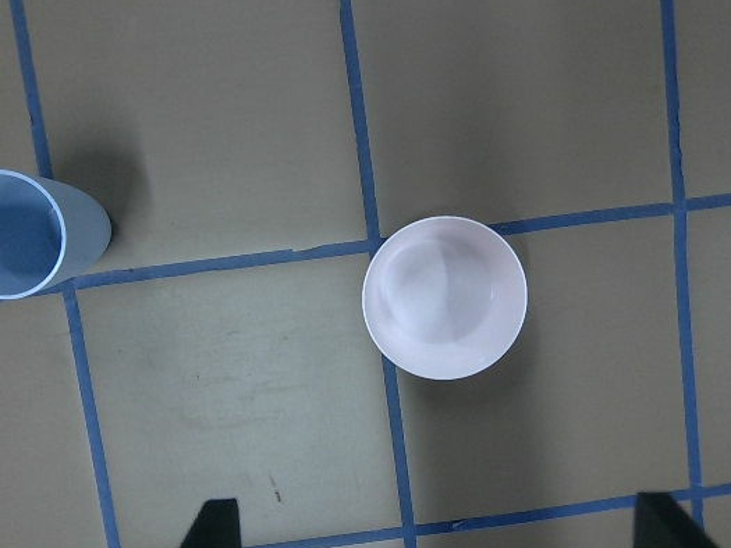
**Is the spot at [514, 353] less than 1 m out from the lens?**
yes

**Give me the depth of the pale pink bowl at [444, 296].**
0.504 m

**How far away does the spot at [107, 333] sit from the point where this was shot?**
0.511 m

